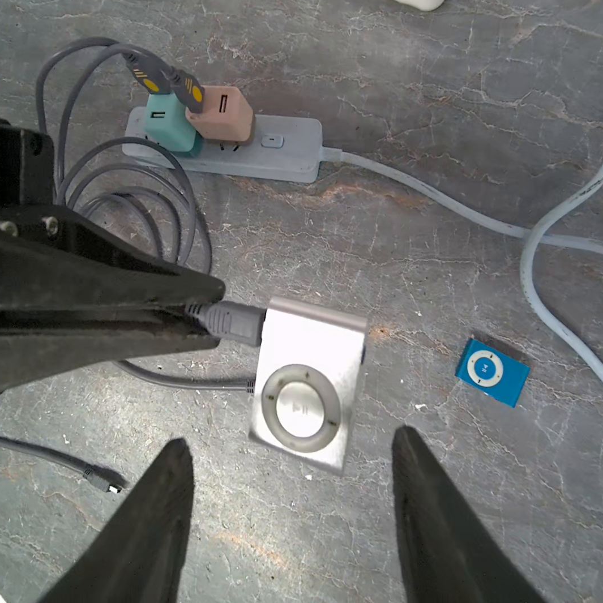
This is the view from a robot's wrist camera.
To have a horizontal scan of the image reach the teal charger only after the white power strip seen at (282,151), should it begin at the right or left edge?

Right

To put the teal charger on the opposite side of the white power strip in the camera's view, should it be moved right or left?

Right

Would shifting the gripper to the right, as the camera sees it, shrink its sideways misalignment with the plug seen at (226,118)?

No

